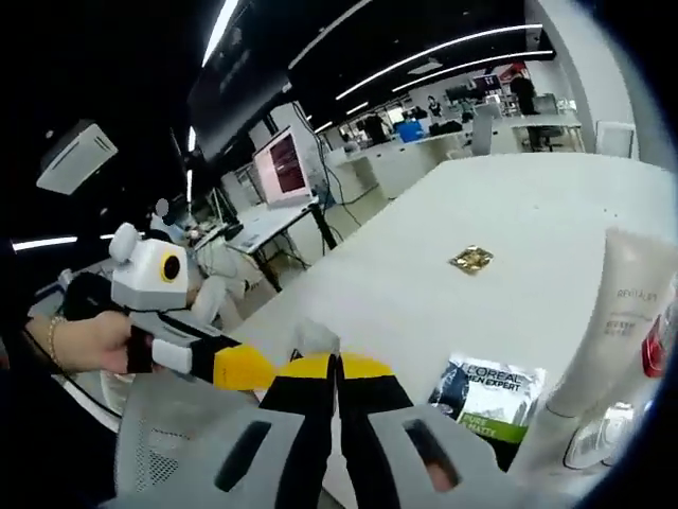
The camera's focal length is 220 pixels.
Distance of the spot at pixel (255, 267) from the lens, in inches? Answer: 68.4
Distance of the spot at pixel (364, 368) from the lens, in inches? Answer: 3.5
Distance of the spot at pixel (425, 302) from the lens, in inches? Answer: 12.3
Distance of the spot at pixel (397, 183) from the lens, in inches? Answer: 108.6
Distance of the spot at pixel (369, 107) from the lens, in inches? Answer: 180.9
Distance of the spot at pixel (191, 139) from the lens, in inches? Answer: 120.3
